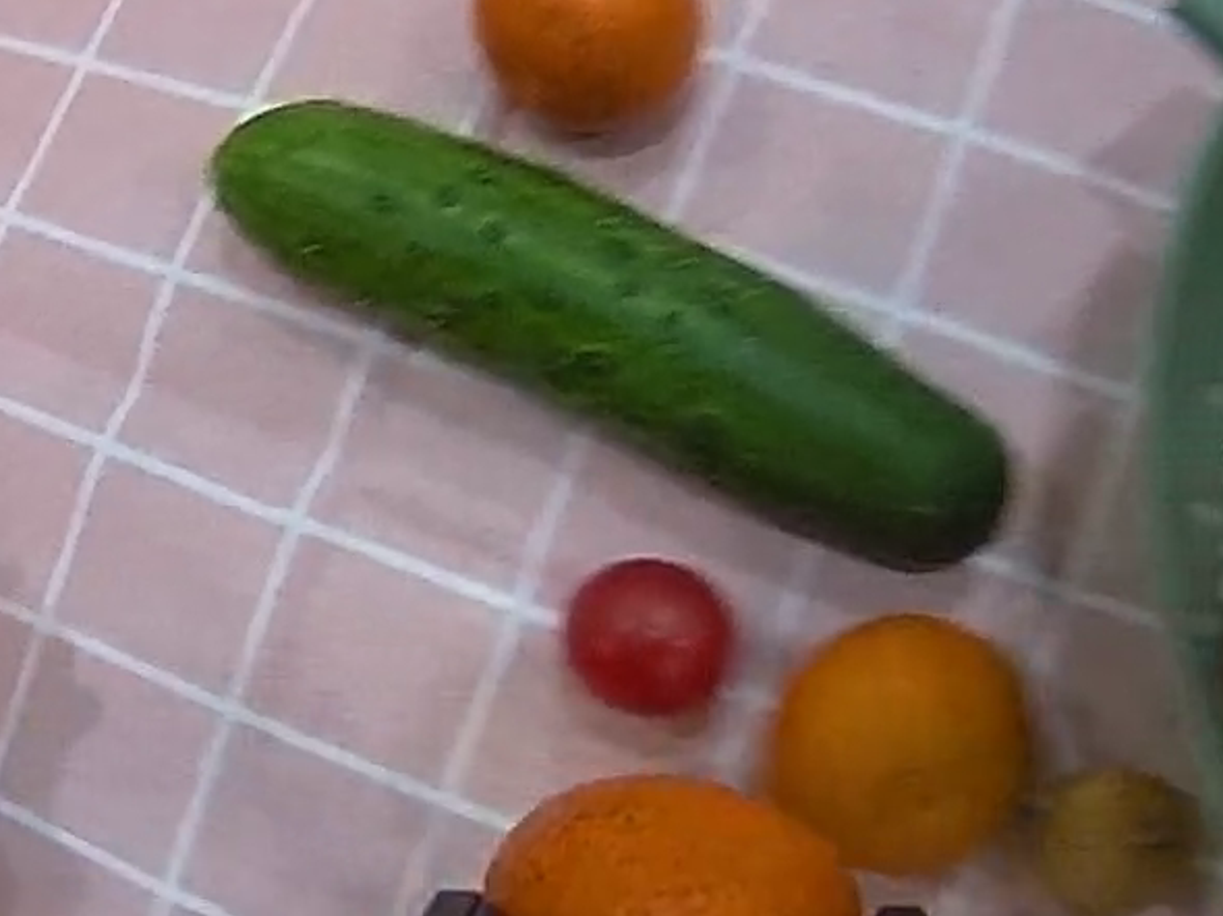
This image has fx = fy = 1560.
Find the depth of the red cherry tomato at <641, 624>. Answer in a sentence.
From the lens, the red cherry tomato at <641, 624> is about 26.0 cm away.
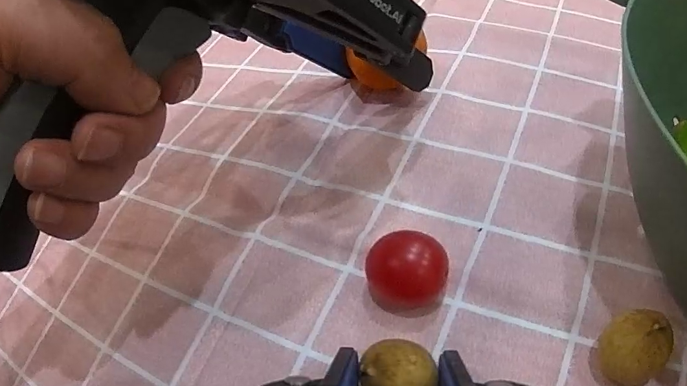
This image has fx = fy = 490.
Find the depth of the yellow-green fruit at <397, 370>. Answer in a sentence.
From the lens, the yellow-green fruit at <397, 370> is about 13.3 cm away.
